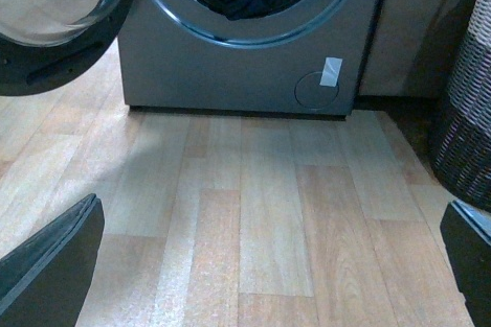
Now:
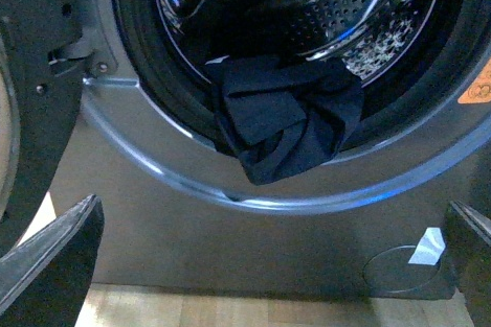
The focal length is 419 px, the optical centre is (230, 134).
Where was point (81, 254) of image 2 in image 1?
on the gripper
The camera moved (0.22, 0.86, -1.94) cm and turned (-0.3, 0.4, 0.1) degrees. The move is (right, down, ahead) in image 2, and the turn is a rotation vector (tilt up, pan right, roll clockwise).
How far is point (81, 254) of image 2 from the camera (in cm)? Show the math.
Match in image 1: it moves with the camera, so can't triangulate
Estimated depth ~ 8.7 cm
